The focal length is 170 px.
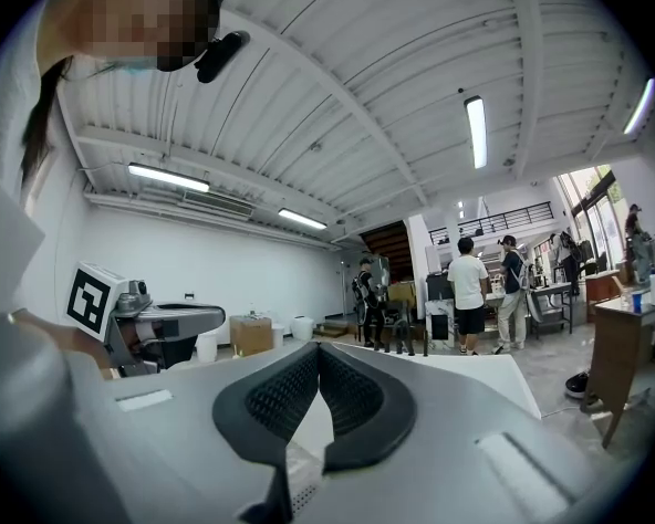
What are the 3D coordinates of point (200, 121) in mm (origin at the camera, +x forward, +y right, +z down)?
(1172, -1326, -1493)

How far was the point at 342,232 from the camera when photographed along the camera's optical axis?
451.0cm

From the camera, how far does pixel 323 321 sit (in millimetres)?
4723

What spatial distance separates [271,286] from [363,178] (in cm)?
298.1

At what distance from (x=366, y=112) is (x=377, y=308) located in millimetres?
2934

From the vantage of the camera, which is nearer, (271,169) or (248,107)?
(248,107)

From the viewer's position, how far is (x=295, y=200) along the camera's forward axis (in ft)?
8.873

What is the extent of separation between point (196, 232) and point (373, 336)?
4.041 m

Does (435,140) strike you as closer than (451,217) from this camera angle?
Yes

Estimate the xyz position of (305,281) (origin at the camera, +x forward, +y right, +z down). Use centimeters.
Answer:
(452.4, -58.5, 53.0)

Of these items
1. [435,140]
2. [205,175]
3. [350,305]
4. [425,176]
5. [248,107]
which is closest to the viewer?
[248,107]

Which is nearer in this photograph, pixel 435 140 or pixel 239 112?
pixel 239 112

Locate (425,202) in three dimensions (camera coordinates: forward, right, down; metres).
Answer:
(2.861, 1.872, -1.115)

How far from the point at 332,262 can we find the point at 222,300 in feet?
11.086

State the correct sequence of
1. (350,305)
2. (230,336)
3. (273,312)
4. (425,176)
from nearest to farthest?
(425,176), (230,336), (273,312), (350,305)

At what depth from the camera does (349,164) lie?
2.169 metres

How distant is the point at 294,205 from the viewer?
3.137m

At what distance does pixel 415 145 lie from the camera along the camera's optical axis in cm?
178.3

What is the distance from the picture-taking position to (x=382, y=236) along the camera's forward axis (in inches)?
167.91

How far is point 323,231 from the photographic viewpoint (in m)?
4.489

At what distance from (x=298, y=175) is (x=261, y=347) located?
2.886 m

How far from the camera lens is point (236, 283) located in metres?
3.211

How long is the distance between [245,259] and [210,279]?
84.3cm
